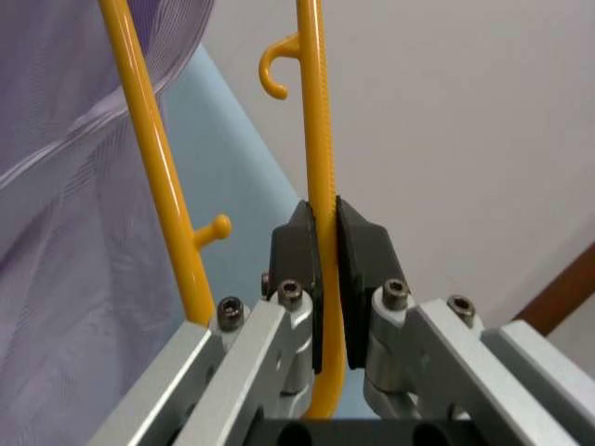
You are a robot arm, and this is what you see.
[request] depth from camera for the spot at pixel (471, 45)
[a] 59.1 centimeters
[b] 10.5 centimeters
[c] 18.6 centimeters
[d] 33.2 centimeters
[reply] [a]
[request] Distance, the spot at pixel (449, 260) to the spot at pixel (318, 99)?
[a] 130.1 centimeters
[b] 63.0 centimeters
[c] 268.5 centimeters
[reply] [b]
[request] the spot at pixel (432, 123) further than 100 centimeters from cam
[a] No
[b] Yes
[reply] [a]
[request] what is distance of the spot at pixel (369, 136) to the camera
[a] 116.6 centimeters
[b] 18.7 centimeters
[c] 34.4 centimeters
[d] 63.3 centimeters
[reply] [d]
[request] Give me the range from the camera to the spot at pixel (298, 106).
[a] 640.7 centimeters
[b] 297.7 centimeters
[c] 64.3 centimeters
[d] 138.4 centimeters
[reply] [c]
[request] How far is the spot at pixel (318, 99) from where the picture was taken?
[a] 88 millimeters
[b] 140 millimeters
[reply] [b]
